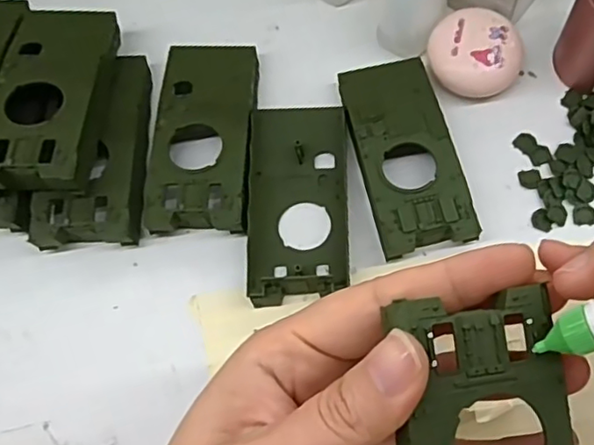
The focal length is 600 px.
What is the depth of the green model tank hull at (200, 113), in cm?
30.0
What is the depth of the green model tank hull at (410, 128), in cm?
29.8
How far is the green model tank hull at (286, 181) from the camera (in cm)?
29.3
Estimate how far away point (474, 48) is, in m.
0.302
